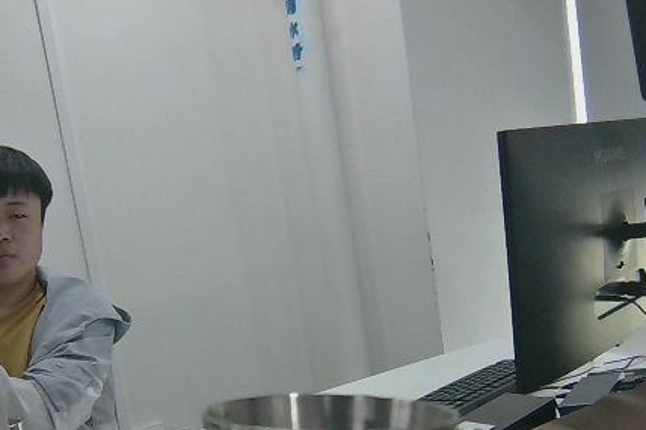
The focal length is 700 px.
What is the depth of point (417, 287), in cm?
239.0
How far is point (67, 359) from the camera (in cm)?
129.1
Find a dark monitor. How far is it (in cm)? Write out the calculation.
Position in the image: (577, 180)
Edges: (580, 124), (598, 354)
Size in the image = sqrt((598 - 580)^2 + (354 - 124)^2) = 231 px
True size ≈ 31.4 cm
Distance from the camera = focal length * true size / size in the image = 700 * 31.4 / 231 = 95.2 cm
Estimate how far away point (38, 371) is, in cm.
124.0
